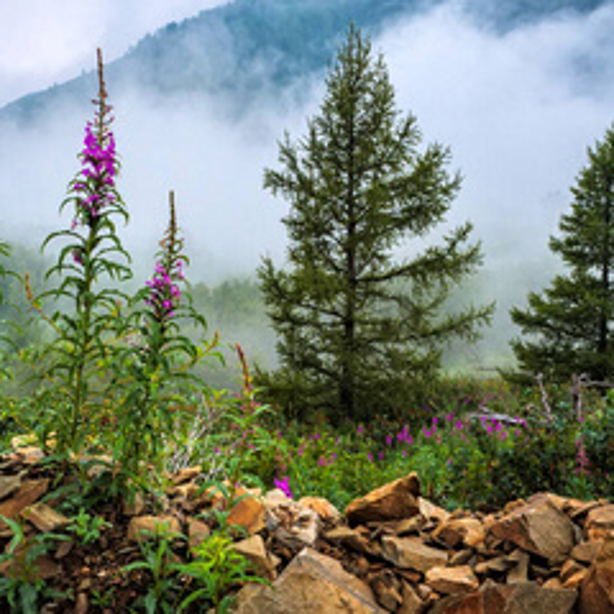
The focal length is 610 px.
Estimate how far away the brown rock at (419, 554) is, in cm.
351.2
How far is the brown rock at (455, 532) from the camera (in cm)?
372.5
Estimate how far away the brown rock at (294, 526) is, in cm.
366.3
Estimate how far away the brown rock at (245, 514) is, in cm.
352.1
